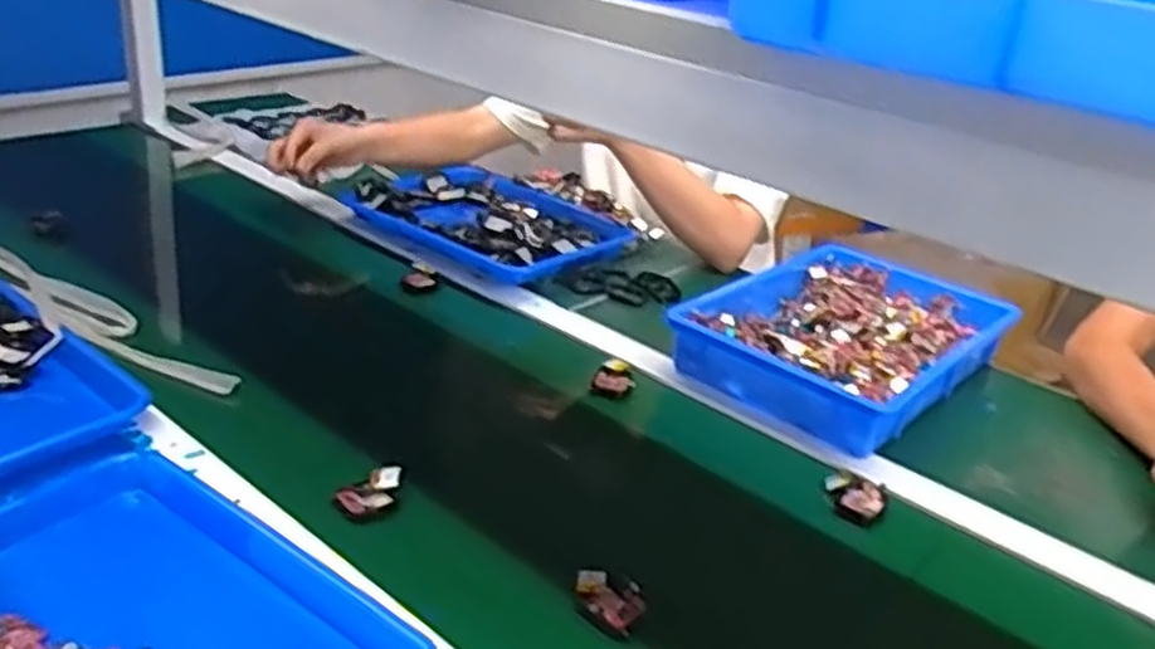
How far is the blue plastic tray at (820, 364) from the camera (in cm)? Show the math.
Endpoints: (665, 315), (1019, 311)
Real span ≈ 38.6 cm
Span in the image = √((1019 - 665)² + (315 - 311)²) = 354 px
Focal length ≈ 960 px
Distance from the camera = focal length × real span / span in the image = 960 × 38.6 / 354 = 104.7 cm
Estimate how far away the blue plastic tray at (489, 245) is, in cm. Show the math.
Endpoints: (343, 195), (640, 238)
Real span ≈ 38.0 cm
Span in the image = √((640 - 343)² + (238 - 195)²) = 300 px
Distance from the camera = focal length × real span / span in the image = 960 × 38.0 / 300 = 121.6 cm
